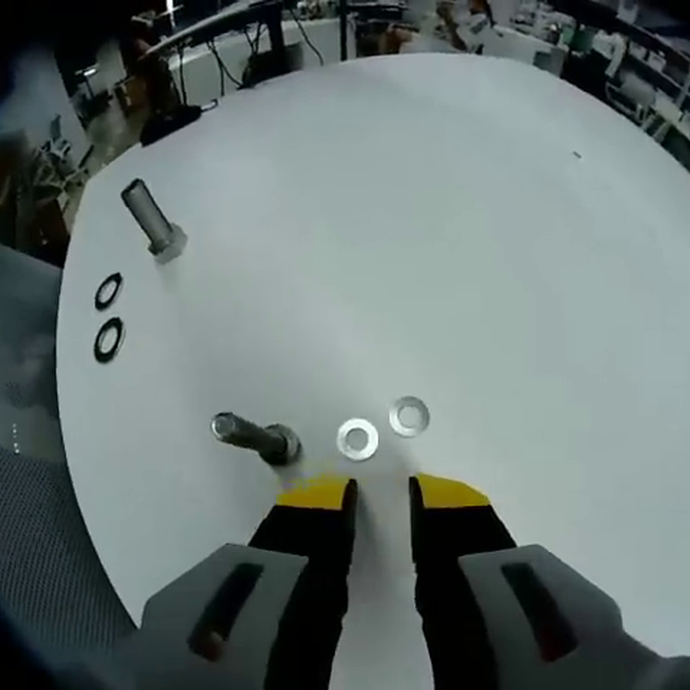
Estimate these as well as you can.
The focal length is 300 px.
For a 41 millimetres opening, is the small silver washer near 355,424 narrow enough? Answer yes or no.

yes

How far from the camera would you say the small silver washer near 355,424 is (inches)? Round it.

About 6 inches from the camera.

